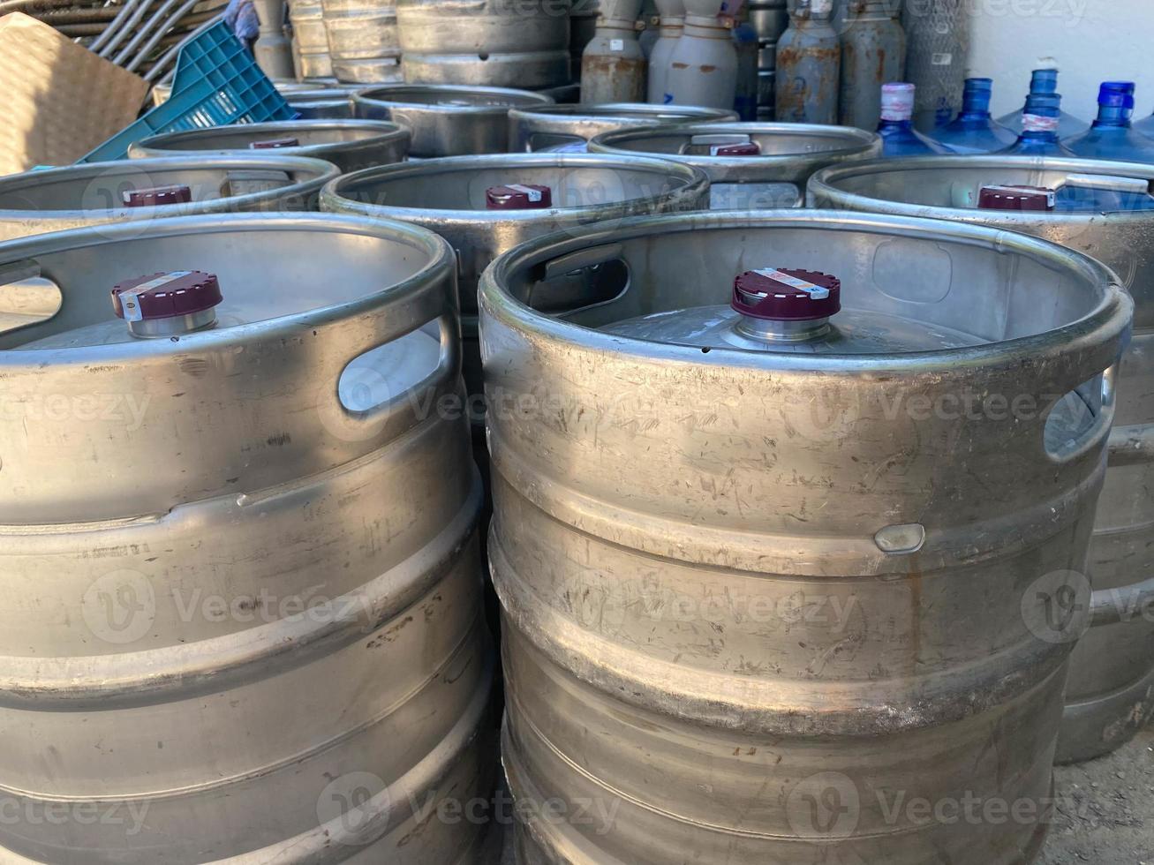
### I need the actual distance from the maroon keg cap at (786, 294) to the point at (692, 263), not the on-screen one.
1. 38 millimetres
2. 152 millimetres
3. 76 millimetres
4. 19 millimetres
2

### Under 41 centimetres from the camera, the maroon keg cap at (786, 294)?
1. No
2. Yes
1

